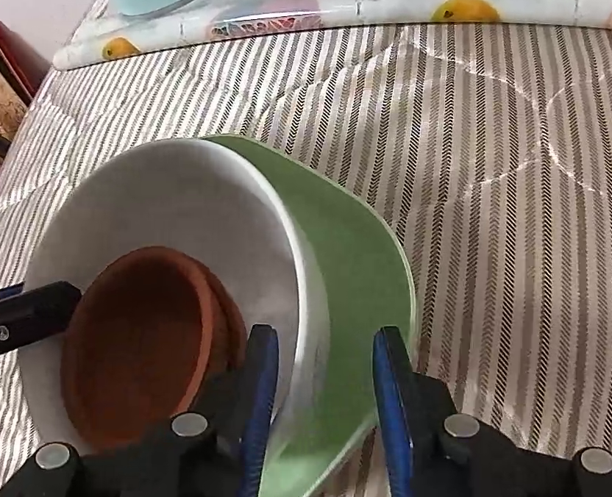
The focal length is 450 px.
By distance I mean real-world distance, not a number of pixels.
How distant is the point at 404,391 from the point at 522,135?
0.499 ft

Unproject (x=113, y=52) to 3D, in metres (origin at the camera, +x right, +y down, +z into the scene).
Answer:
(-0.149, -0.148, 0.302)

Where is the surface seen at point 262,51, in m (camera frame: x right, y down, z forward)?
(-0.028, -0.122, 0.262)

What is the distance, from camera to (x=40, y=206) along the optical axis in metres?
0.282

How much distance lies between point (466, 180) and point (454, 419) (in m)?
0.136

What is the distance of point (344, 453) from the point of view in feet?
0.419

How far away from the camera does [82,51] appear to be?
31.7 cm

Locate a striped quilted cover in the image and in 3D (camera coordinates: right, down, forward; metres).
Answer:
[574,204], at (0.115, -0.018, 0.170)

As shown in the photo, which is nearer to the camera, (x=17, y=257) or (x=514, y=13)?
(x=514, y=13)

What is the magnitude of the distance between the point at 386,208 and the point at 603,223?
9.7cm

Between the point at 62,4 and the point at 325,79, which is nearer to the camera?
the point at 325,79

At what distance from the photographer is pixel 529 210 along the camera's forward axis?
6.92 inches

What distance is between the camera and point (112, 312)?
6.14 inches

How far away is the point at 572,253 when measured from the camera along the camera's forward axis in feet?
0.538

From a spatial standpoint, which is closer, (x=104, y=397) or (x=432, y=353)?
(x=104, y=397)

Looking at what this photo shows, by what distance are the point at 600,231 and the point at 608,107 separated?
69mm

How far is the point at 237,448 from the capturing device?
0.252ft

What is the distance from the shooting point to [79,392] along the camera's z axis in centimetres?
14.4

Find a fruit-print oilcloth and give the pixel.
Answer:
(500, 9)
